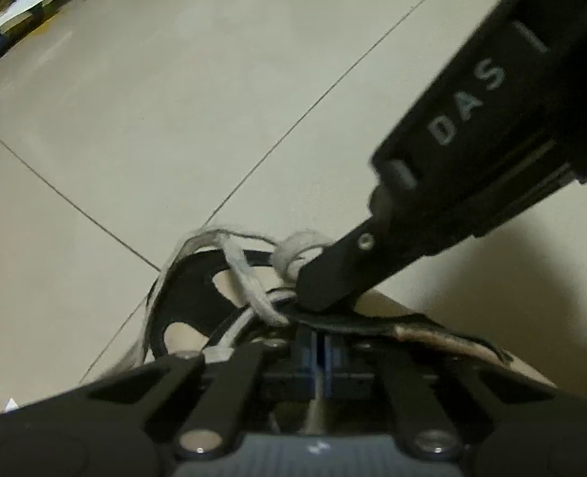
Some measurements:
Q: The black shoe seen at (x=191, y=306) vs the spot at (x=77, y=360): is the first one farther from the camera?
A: No
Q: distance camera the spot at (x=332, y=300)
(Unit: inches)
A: 5.2 inches
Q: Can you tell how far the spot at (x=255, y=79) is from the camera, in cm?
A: 36.4 centimeters
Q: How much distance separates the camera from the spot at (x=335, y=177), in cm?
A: 27.3 centimeters
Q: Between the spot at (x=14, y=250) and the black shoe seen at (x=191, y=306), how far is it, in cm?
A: 23.5 centimeters
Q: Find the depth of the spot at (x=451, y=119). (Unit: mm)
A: 74 millimeters
